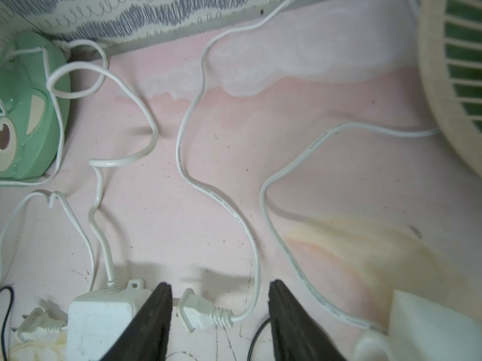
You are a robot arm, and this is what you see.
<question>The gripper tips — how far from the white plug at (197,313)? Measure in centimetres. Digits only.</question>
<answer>8.2</answer>
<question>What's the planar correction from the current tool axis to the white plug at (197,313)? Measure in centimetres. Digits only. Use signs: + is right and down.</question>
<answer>[-1.7, 7.2]</answer>
